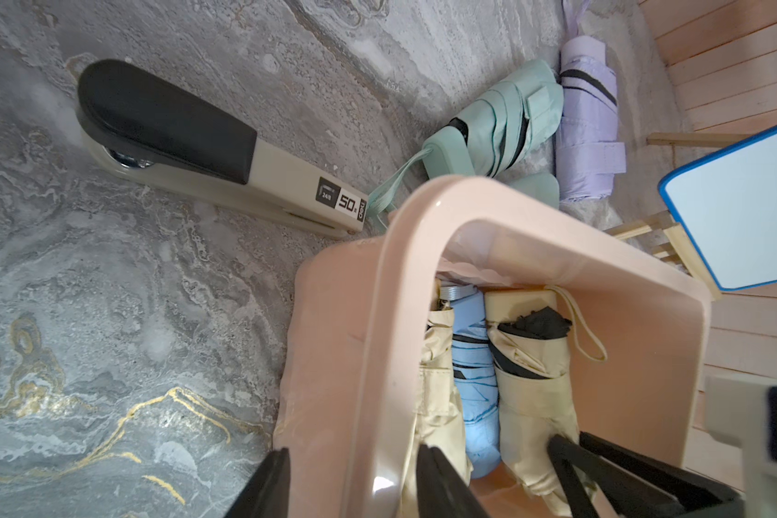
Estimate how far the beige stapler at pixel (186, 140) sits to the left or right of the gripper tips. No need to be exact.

left 0.07 meters

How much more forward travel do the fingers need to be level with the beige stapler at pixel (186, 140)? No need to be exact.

0.08 meters

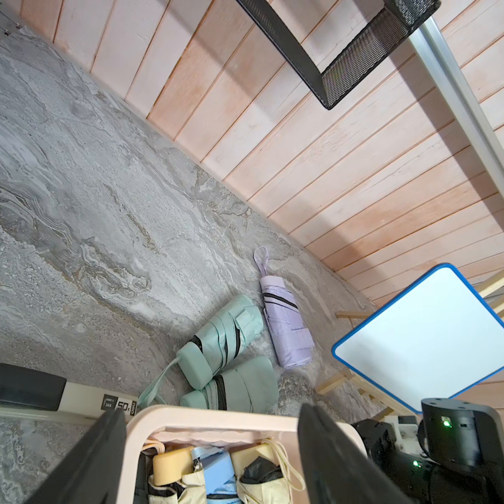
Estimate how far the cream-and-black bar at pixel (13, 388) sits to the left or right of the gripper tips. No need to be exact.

left 0.16 meters

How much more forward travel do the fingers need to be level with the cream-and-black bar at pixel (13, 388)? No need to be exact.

0.09 meters

